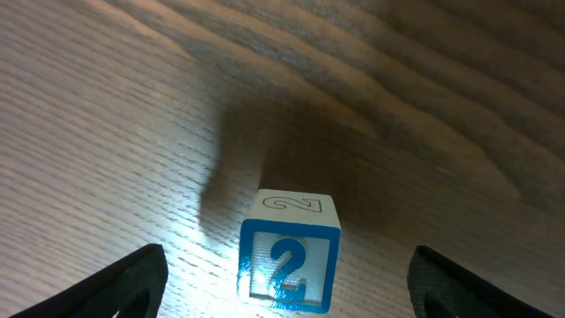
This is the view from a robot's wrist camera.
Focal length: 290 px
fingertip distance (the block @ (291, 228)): 1.9 cm.
